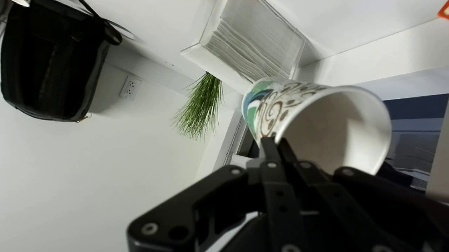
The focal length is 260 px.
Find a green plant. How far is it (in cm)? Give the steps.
Location: (195, 118)
Opposite edges: (188, 99), (217, 116)
Size in pixels = sqrt((217 - 188)**2 + (116 - 99)**2) = 34 px
Actual size ~ 11.9 cm
Distance = focal length * actual size / size in pixels = 260 * 11.9 / 34 = 91.0 cm
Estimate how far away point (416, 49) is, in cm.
48.9
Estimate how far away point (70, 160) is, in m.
1.103
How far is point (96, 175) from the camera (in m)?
1.146
